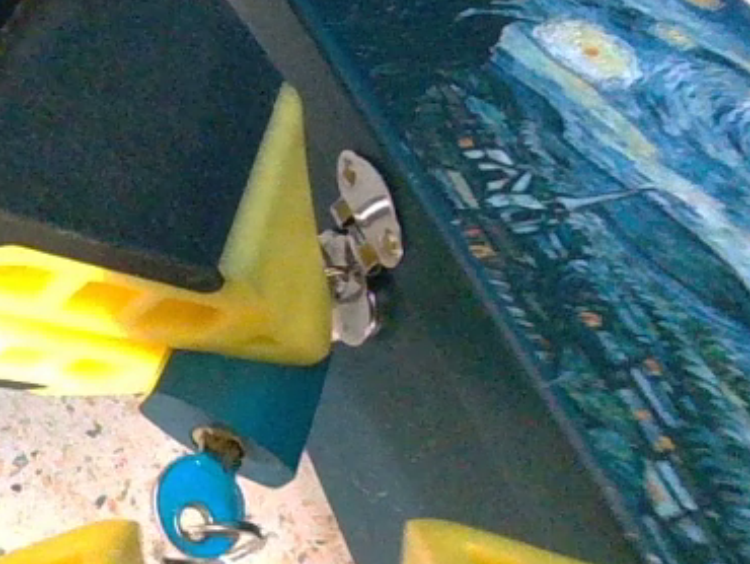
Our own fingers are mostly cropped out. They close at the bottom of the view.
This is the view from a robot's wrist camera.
Question: Would you need to slide right to line up with the metal hasp at pixel (363, 246)?
Answer: Yes.

Question: How far does the arm still need to advance before the fingertips are even with the metal hasp at pixel (363, 246)? Give it in centimetres. Digits only.
Answer: 5.8

